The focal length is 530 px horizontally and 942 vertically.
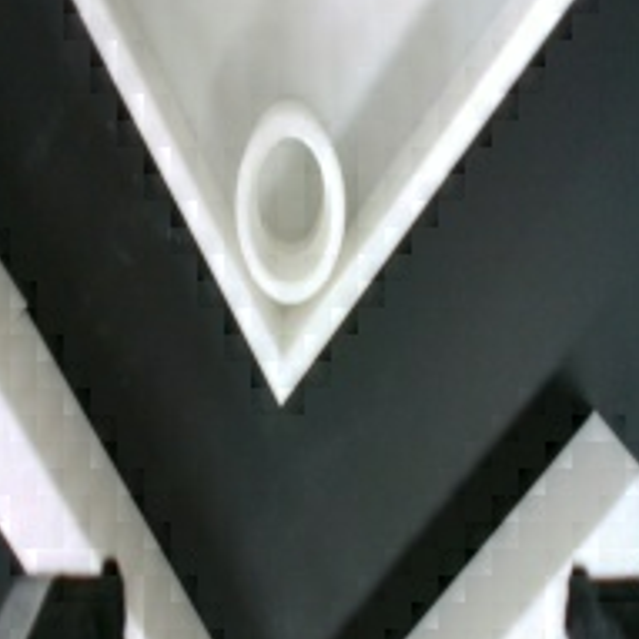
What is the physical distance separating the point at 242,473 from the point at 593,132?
0.468 ft

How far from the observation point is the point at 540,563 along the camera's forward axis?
18.9cm

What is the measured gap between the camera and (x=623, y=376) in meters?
0.201

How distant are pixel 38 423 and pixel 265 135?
0.091 m

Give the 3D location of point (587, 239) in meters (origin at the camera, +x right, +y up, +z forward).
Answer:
(0.095, 0.016, 0.191)

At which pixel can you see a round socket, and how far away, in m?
(289, 202), 0.180 m

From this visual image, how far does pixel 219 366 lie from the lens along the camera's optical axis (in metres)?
0.192

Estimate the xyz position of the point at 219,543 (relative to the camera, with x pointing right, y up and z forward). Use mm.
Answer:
(-39, -49, 203)

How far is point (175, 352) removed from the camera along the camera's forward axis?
0.190 m

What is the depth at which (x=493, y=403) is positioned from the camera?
0.654 ft

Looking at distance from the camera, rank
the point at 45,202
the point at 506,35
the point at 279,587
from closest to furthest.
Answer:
the point at 506,35, the point at 45,202, the point at 279,587

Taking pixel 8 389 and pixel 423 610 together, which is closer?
pixel 8 389

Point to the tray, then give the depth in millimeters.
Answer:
(406, 189), 153 millimeters

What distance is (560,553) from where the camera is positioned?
7.30 inches

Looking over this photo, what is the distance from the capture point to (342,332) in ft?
0.630

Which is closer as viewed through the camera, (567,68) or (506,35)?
(506,35)

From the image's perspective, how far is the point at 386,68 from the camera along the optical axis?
0.581ft

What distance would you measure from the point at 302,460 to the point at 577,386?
10.4cm

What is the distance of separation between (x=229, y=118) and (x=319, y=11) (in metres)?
0.036
